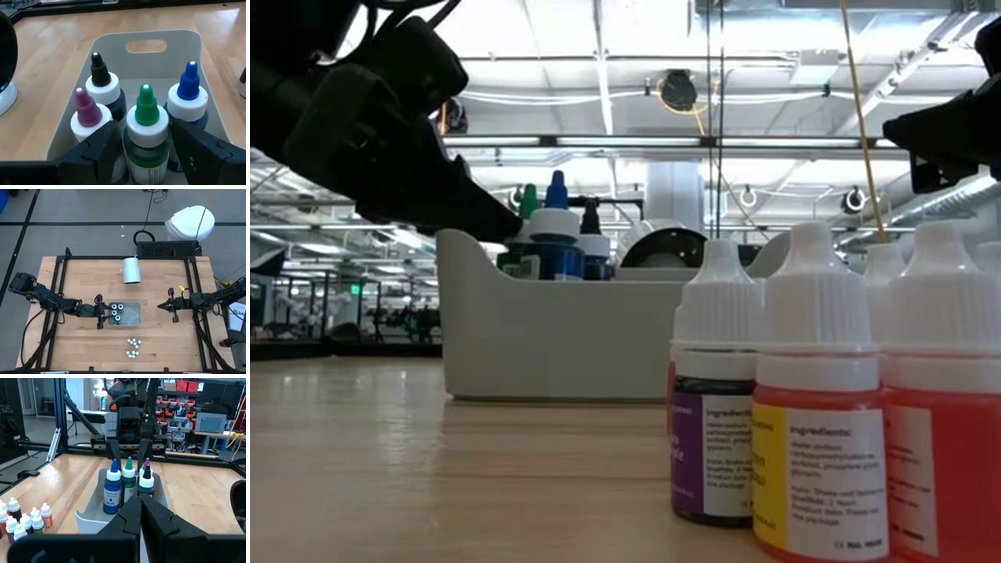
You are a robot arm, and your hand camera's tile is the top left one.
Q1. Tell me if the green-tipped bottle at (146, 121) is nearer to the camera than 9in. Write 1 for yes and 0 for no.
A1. 1

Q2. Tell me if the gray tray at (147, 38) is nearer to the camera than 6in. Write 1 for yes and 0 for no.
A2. 0

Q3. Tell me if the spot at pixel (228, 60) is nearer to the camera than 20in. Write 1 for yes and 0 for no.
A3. 1

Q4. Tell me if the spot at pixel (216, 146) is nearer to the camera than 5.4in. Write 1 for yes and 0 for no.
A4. 1

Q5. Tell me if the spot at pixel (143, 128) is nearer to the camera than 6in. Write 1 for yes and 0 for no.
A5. 1

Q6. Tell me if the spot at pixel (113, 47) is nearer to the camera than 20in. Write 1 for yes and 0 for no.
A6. 1

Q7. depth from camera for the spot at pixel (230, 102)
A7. 8.9in

